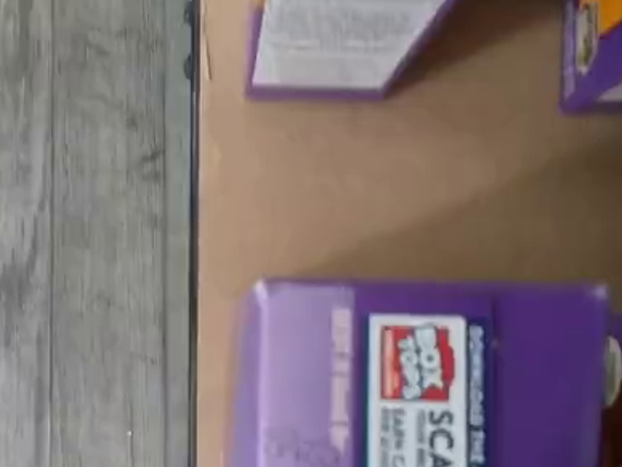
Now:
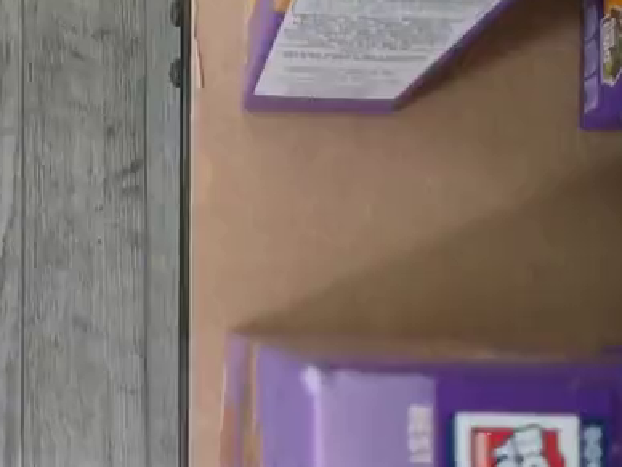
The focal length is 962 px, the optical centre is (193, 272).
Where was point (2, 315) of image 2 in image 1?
[33, 291]
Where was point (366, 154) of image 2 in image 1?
[359, 139]
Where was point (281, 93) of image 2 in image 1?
[275, 82]
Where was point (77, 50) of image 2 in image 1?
[102, 48]
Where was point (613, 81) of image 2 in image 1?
[585, 67]
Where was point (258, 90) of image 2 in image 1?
[255, 80]
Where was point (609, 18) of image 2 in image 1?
[583, 10]
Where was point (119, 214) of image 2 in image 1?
[140, 198]
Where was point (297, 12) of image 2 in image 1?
[273, 8]
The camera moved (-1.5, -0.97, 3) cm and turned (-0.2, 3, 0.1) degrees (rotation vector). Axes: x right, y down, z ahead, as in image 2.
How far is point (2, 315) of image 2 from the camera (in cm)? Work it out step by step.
In image 1: (33, 291)
Lens distortion: small
With the camera's turn undone = (33, 291) rotated by (0.2, -3, -0.1) degrees = (-19, 288)
Shift in y = 288 - 315 = -27 px
Pixels from centre = 288 - 272 = 16 px
Depth = (focal length * move down - pixels from centre * move ahead) / shift = (962 * (-0.97) - 16 * 3) / (-27) = (-933.14 - 48) / (-27) = -981.14 / (-27) = 36.3 cm
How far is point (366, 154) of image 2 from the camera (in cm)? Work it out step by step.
In image 1: (359, 139)
Lens distortion: small
With the camera's turn undone = (359, 139) rotated by (0.2, -3, -0.1) degrees = (307, 136)
Shift in x = 307 - 366 = -59 px
Pixels from centre = 307 - 193 = 114 px
Depth = (focal length * move right - pixels from centre * move ahead) / shift = (962 * (-1.5) - 114 * 3) / (-59) = (-1443 - 342) / (-59) = -1785 / (-59) = 30.3 cm
